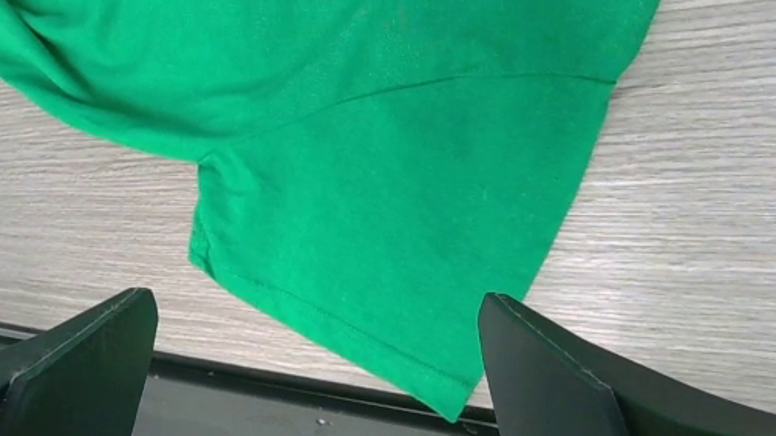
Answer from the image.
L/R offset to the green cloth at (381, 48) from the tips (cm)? right: 2.7 cm
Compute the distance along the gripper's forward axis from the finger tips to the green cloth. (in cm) 14.3 cm
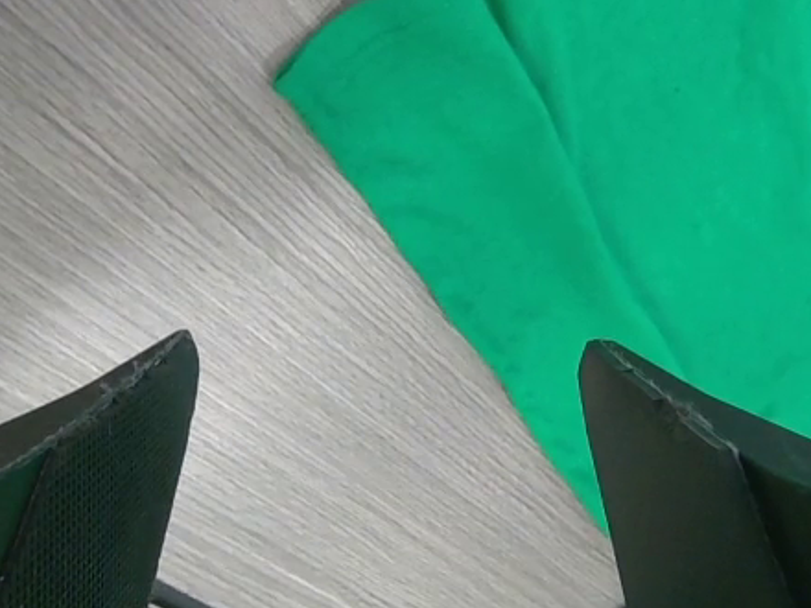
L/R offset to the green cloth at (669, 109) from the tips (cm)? right: 12.5 cm
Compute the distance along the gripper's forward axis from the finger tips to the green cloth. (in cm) 18.7 cm
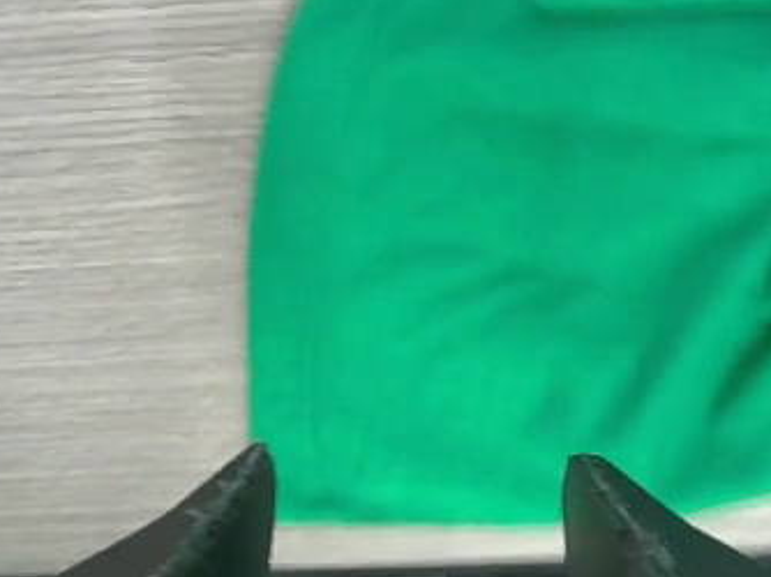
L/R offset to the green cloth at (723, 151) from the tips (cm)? right: 8.0 cm
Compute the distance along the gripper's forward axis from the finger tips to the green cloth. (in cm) 11.9 cm
